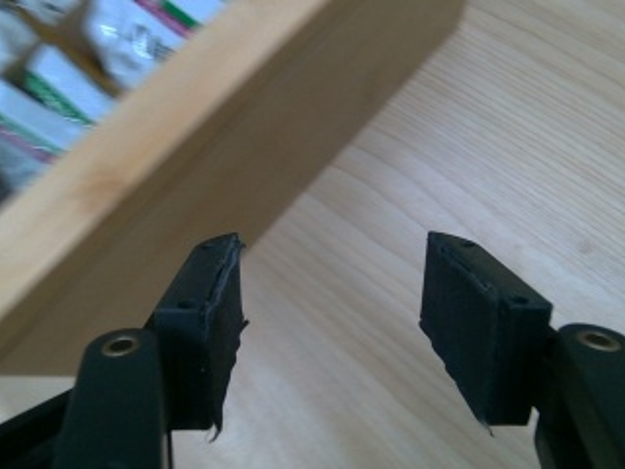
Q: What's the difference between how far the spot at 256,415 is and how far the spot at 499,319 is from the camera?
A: 96 mm
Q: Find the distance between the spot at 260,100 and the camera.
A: 126 mm
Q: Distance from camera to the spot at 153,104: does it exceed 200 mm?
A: no
